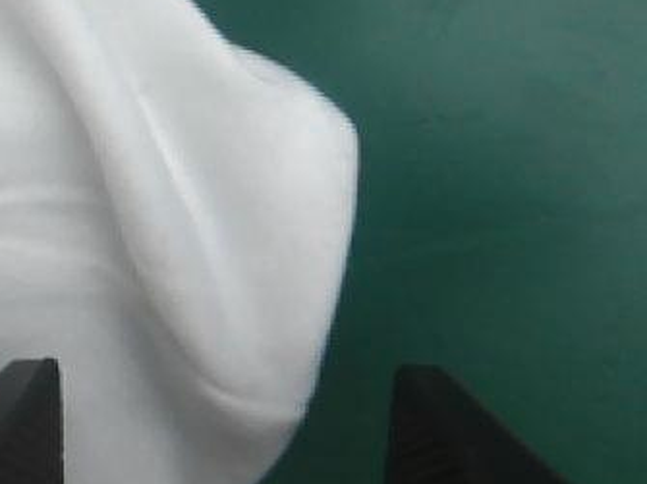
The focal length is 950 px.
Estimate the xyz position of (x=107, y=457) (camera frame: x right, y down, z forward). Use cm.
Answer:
(-3.1, 3.1, 13.7)

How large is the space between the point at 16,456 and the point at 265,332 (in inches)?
1.67

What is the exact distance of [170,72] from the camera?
0.411 feet

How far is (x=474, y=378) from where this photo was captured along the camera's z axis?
14.8 cm

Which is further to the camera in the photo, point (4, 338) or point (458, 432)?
point (4, 338)

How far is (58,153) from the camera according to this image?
124 millimetres

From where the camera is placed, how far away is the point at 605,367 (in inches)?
5.87

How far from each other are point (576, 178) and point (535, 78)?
0.62 inches

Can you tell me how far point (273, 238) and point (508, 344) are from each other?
0.041 m

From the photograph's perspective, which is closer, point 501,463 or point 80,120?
point 501,463

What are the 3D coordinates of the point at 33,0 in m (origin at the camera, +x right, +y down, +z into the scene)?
(-0.036, -0.030, 0.115)

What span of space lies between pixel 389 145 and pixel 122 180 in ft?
0.127

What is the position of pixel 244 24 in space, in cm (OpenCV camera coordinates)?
(-1.1, -3.0, 12.9)

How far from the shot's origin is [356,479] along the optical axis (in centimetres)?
15.2

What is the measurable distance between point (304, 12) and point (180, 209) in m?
0.032

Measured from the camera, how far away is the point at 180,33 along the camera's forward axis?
0.124 m

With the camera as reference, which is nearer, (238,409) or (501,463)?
(501,463)

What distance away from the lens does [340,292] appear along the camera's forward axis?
14.2 cm

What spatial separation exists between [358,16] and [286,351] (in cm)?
4.7

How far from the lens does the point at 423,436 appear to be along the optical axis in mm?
107

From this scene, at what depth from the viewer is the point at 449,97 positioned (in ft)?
0.442
